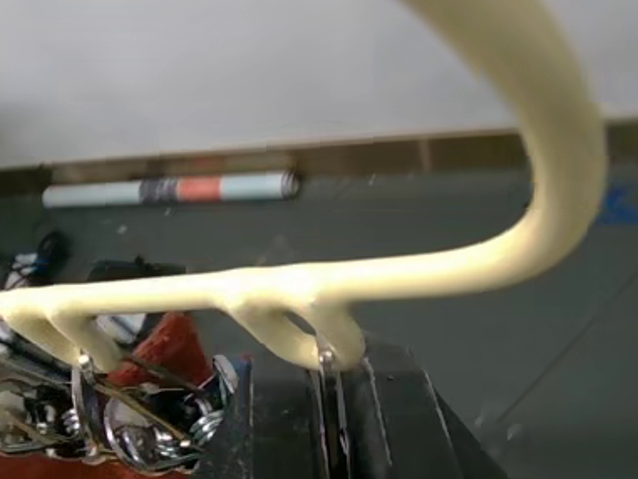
Operator: Between the surface at (236,293) and the surface at (32,441), what's the distance?
(1) 2.1cm
(2) 5.8cm
(3) 3.4cm
(4) 9.6cm
Robot: (2)
Operator: Given 11cm, is the surface at (292,277) nearer the camera than that?
(1) Yes
(2) No
Robot: (1)
Operator: What's the depth to the surface at (315,401)?
(1) 3.7cm
(2) 7.5cm
Robot: (2)
Operator: From the camera, how far is the surface at (285,463)?
(1) 6.5cm
(2) 3.5cm
Robot: (1)
Operator: How distant is the surface at (246,397) from the surface at (396,394) in centimetres?
Robot: 1.7cm
Operator: Q: distance between the surface at (285,463) and the surface at (292,277)?
(1) 2.1cm
(2) 3.6cm
Robot: (1)
Operator: Work out whether the surface at (246,397) or the surface at (32,441) is the more distant one.
(1) the surface at (32,441)
(2) the surface at (246,397)
Robot: (1)
